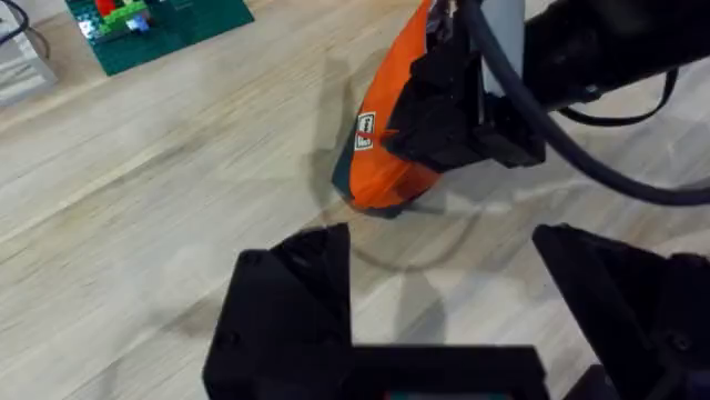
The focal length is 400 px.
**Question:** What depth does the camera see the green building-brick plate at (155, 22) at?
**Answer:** 16.5 inches

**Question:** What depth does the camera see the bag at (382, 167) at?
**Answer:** 13.7 inches

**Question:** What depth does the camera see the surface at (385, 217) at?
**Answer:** 16.2 inches

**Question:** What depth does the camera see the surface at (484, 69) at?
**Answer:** 9.4 inches

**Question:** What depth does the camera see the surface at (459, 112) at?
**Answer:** 10.3 inches

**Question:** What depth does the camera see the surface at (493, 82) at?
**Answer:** 9.3 inches

